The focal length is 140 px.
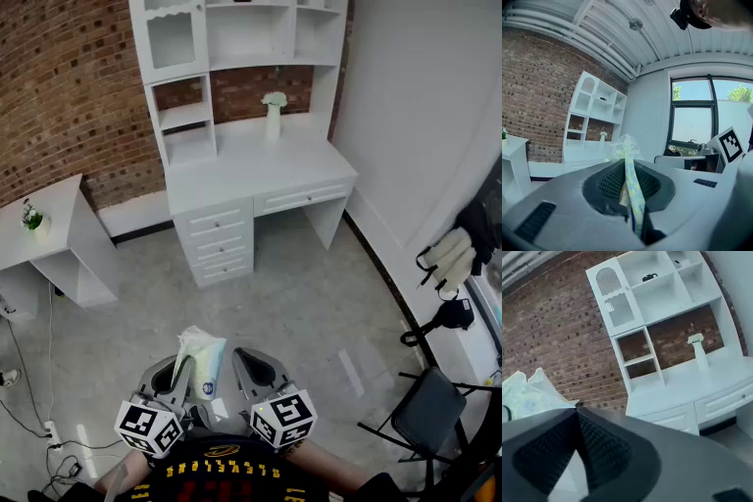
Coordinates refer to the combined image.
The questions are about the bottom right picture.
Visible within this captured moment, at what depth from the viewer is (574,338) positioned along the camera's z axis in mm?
1467

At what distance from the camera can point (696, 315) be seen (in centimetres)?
138.0

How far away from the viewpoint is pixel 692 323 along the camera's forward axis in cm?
139.8

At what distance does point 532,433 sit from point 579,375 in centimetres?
155.7

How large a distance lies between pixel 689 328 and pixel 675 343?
21.0 centimetres

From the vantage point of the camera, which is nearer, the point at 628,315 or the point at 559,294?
the point at 628,315

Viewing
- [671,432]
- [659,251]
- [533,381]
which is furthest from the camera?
[659,251]

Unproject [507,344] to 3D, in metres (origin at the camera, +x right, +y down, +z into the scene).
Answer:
(-1.662, -0.374, 1.515)

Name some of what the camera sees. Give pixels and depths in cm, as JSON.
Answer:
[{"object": "pack", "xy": [517, 393], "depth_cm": 12.6}]

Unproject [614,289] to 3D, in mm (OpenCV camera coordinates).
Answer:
(-71, -708, 1059)

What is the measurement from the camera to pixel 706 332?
55.62 inches

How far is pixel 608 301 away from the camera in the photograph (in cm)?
107.8

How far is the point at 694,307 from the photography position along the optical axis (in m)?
1.147

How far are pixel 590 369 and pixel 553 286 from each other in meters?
1.133

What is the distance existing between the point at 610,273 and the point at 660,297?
53.0cm

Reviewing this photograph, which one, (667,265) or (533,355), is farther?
(533,355)

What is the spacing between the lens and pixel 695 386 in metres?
1.028

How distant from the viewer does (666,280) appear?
113.0cm
